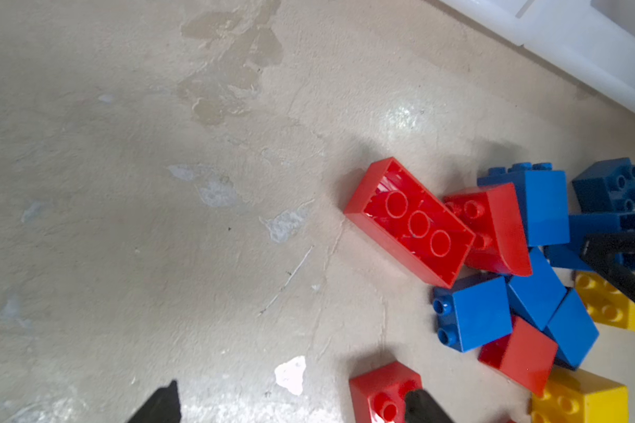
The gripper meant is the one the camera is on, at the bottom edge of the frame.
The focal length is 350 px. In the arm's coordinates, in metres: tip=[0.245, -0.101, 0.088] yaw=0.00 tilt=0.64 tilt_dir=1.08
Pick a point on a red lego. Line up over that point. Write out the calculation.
Red lego: at (396, 211)
Where the gripper would land: (238, 341)
Gap right in the image ≈ 0.075 m
Gap up in the image ≈ 0.058 m
Image right, in the arm's axes = (cos(yaw), sin(yaw)) = (cos(0.00), sin(0.00)) = (1.000, 0.000)
Image up, in the arm's axes = (-sin(yaw), cos(yaw)) = (0.000, 1.000)
Move = gap right × image right + gap up × image up = 0.075 × (1.000, 0.000) + 0.058 × (0.000, 1.000) = (0.075, 0.058) m
Goal = tip + move = (0.245, -0.101) + (0.075, 0.058) = (0.320, -0.043) m
Length of the move = √(0.075² + 0.058²) = 0.095 m
Lined up already (within 0.02 m)? 0.095 ≥ 0.02, so no
